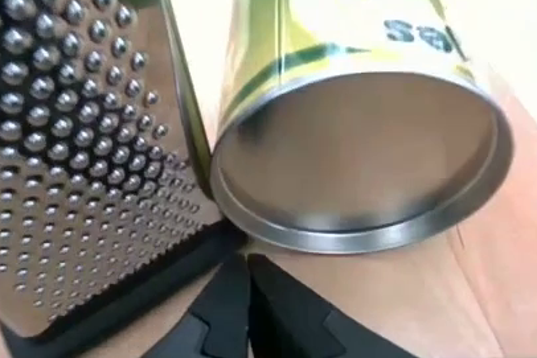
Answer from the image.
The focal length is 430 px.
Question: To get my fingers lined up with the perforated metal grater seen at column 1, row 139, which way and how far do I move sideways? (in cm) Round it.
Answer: 5 cm to the left

